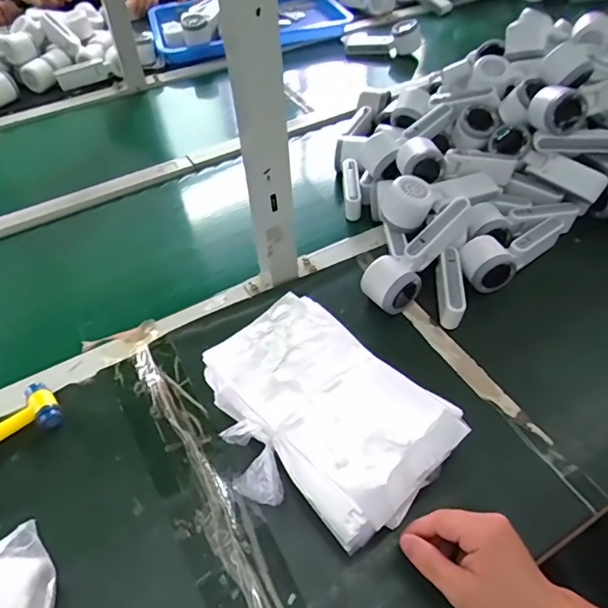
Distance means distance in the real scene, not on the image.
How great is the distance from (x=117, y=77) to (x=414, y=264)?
82.8 cm

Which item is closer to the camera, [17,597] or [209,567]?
[17,597]

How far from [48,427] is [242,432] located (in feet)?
0.735

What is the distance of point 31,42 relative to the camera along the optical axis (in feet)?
3.395

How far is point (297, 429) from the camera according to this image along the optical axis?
0.466 m

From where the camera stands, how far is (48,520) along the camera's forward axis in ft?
1.572

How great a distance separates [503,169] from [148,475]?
23.81 inches

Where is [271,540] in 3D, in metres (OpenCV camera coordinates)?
(-0.030, 0.217, 0.456)

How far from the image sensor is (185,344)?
592 millimetres

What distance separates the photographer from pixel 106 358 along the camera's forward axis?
1.966 feet

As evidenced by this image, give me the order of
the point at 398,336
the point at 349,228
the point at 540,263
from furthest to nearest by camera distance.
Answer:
the point at 349,228 → the point at 540,263 → the point at 398,336

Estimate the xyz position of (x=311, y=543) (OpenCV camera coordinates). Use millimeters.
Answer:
(7, 220, 456)

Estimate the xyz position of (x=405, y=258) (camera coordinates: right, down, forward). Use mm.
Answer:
(128, -57, 620)

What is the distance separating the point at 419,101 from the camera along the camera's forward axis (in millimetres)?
787

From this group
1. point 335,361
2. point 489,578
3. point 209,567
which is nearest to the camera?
point 489,578

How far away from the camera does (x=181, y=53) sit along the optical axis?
1.146m

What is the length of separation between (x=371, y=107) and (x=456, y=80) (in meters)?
0.162

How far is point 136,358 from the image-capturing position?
1.941ft

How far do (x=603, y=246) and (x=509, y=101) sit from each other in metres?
0.242

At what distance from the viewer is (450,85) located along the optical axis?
2.737 feet

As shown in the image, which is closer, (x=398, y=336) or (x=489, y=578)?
(x=489, y=578)

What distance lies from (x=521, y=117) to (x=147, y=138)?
883mm
